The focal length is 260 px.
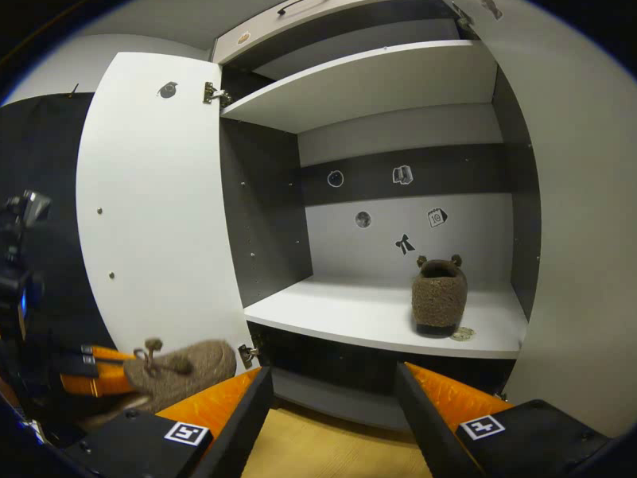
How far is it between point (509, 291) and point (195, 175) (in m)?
0.624

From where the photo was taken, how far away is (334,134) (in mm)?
603

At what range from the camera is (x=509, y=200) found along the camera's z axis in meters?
0.409

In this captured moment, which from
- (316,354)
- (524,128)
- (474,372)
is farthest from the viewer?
(316,354)

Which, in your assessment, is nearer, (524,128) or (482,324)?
(524,128)

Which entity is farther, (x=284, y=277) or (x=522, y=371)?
(x=284, y=277)

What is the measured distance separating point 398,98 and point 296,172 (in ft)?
1.109

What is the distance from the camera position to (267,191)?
21.92 inches

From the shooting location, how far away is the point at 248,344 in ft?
1.471

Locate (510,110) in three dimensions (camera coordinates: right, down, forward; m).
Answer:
(0.295, -0.242, 0.262)

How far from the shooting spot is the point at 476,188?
44.6 cm

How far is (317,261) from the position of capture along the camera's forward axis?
2.218 ft

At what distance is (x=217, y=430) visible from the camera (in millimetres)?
67

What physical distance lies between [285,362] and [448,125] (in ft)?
2.344

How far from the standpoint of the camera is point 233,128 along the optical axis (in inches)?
18.58

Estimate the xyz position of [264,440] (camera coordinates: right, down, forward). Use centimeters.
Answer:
(-12.6, 48.5, 37.0)

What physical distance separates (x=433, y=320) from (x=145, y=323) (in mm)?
418

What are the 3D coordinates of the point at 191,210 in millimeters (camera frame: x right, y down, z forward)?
(-211, -57, 383)

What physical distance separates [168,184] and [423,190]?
493mm

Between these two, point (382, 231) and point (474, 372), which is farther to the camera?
point (382, 231)

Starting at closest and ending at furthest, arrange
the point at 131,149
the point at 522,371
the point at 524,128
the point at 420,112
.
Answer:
the point at 522,371 → the point at 524,128 → the point at 131,149 → the point at 420,112

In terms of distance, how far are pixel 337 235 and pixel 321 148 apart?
262 millimetres

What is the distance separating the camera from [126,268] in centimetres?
28.3
